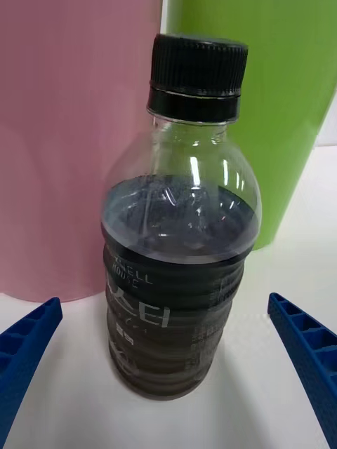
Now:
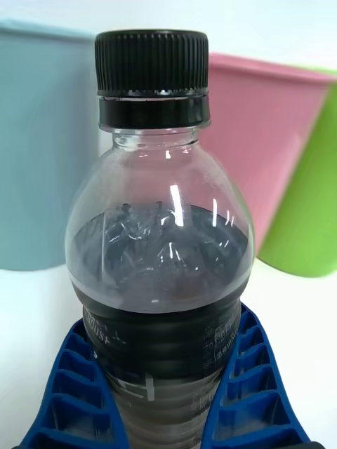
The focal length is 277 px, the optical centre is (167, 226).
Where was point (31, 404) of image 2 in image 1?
out of view
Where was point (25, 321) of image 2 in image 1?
out of view
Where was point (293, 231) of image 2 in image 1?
hidden
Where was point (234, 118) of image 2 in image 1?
out of view
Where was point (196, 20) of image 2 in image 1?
out of view
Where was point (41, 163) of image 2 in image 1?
out of view
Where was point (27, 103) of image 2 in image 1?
out of view
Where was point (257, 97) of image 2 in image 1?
out of view
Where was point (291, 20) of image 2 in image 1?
out of view
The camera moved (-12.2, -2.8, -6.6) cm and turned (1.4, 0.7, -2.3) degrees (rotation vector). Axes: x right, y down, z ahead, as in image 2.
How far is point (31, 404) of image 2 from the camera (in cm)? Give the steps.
Match in image 1: out of view, so can't triangulate
Depth ~ 19.5 cm
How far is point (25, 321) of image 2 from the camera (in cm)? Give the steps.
Match in image 1: out of view, so can't triangulate
Depth ~ 24.8 cm
